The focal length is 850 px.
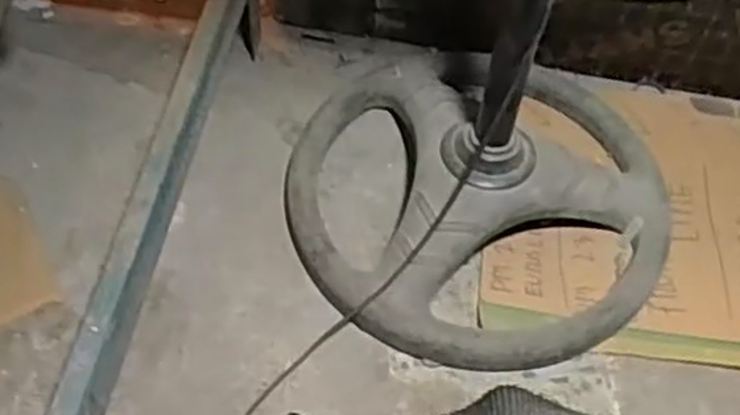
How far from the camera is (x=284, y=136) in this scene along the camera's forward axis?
0.99m

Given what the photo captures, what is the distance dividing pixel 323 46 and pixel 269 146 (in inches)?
7.39

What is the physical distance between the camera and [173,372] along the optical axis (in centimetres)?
80.0

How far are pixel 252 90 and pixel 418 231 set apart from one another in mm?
317

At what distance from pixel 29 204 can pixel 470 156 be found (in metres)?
0.47

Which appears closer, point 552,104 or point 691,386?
point 691,386

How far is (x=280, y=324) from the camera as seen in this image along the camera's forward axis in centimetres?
84.7

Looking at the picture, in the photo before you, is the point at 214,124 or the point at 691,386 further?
the point at 214,124

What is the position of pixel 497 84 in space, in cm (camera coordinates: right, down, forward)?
(12.0, -11.5, 79.8)

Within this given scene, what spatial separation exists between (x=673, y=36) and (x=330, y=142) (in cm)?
42.7

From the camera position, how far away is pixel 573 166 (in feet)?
2.97

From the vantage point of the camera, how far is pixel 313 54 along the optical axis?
1.09 metres

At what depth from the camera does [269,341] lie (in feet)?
2.73

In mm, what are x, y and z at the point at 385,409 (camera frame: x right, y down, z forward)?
(15, 190, 797)

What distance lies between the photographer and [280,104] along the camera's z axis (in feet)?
3.35

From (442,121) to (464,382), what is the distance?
0.902 ft

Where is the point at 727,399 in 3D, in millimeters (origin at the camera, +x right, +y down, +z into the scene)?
(346, 186, 821)

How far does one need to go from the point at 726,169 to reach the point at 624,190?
16.5 cm

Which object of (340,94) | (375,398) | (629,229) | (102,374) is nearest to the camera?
(102,374)

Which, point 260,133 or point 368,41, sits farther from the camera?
point 368,41

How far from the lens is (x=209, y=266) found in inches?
34.96

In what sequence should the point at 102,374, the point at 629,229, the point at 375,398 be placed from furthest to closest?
the point at 629,229 → the point at 375,398 → the point at 102,374

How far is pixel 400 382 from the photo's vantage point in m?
0.81
